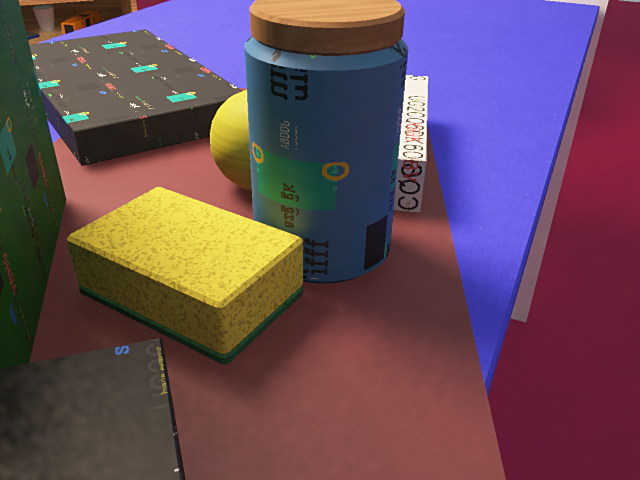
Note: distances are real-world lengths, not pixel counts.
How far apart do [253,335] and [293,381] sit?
1.34 inches

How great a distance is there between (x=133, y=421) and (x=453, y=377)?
166 millimetres

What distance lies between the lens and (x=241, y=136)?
397 millimetres

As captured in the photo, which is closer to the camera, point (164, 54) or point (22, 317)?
point (22, 317)

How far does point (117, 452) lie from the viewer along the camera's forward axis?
0.536 feet

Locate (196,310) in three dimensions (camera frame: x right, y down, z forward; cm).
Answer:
(-5.7, 3.3, 28.5)

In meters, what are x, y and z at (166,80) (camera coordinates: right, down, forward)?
(-0.138, -0.143, 0.553)

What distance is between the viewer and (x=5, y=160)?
29.3 cm

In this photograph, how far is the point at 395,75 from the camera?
0.971 ft

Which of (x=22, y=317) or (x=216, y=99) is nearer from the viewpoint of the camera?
(x=22, y=317)

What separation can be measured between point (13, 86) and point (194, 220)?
0.116 m

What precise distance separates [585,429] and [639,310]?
40.8cm

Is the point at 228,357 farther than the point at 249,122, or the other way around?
the point at 249,122

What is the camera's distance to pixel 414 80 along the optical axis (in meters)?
0.529

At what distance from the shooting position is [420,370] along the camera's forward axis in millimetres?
294

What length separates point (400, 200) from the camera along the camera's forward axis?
415 millimetres

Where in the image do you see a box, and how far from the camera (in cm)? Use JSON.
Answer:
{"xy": [125, 94], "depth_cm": 52.1}

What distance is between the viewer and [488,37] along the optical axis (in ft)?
2.632
